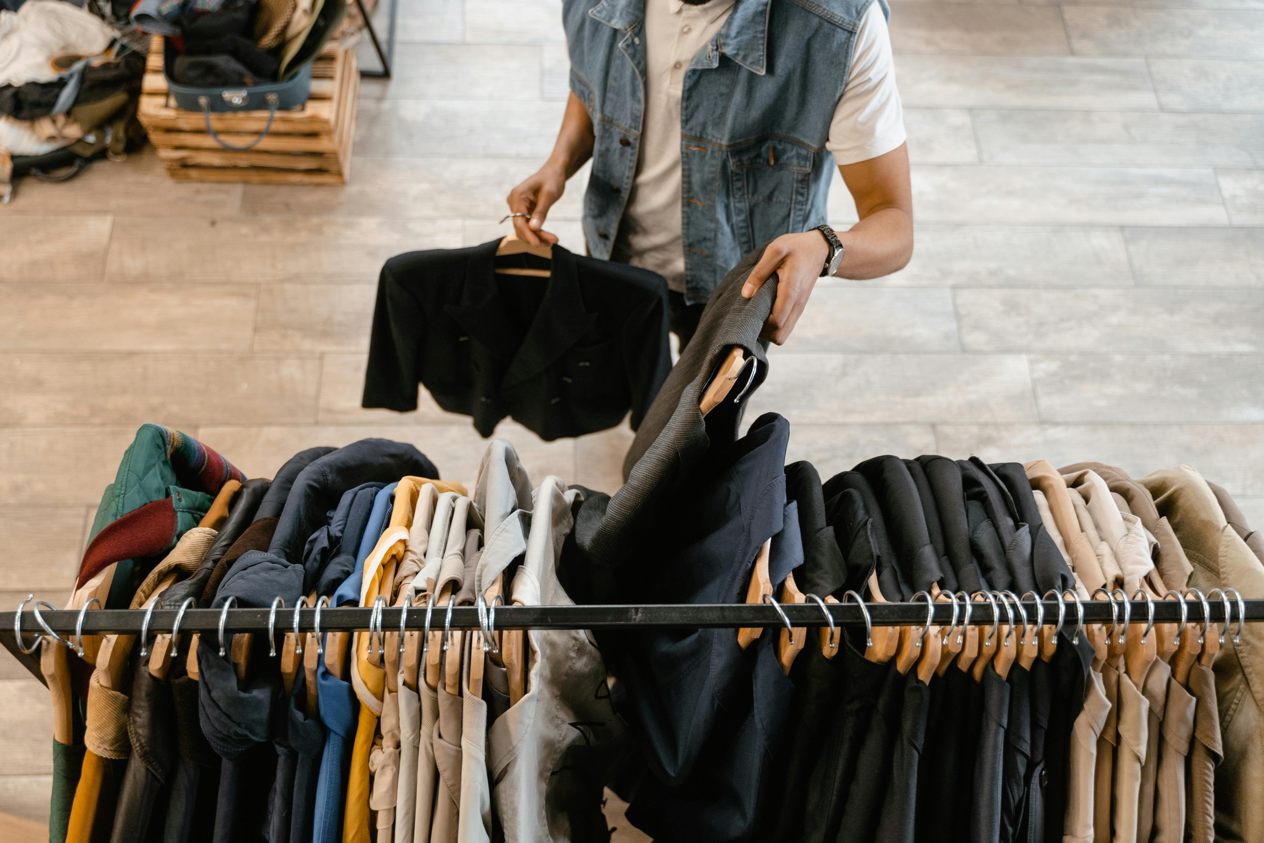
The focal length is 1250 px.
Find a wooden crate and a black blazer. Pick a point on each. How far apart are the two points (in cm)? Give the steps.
Wooden crate: pixel (283, 144), depth ≈ 276.2 cm
Black blazer: pixel (520, 341), depth ≈ 195.9 cm
Offset across the image ≈ 76.6 cm
Depth offset = 276.2 - 195.9 = 80.3 cm
Total distance = sqrt(offset across the image^2 + depth offset^2) = sqrt(76.6^2 + 80.3^2) = 111.0 cm
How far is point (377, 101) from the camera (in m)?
3.04
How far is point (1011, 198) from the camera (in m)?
2.95
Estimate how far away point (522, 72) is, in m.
3.11
